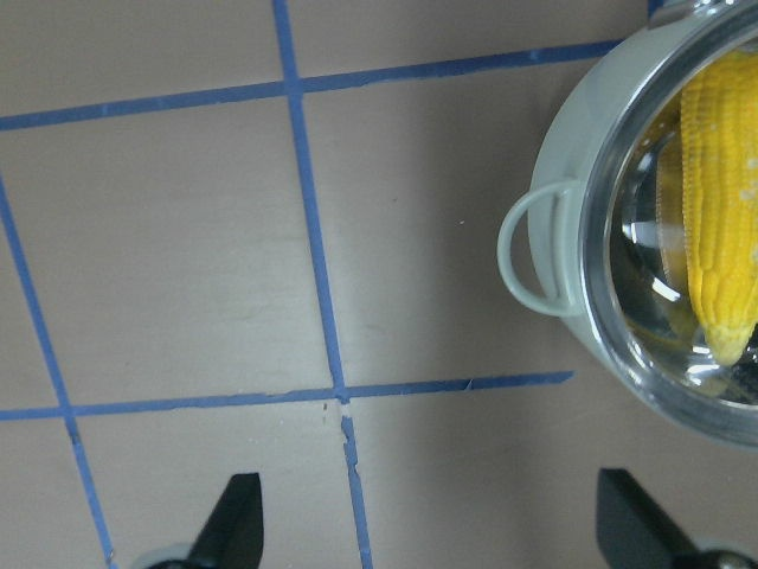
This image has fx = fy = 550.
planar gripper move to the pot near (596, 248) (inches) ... right by 3.7, up by 2.5
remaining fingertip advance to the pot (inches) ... 4.8
